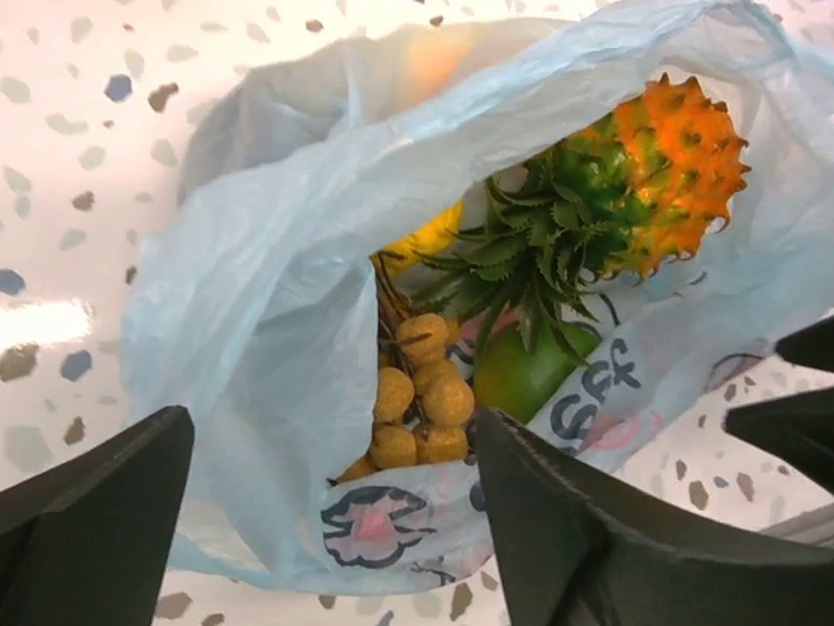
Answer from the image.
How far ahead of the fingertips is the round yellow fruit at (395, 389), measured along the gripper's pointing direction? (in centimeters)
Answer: 7 centimeters
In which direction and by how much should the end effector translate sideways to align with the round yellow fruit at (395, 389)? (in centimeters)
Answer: 2 centimeters right
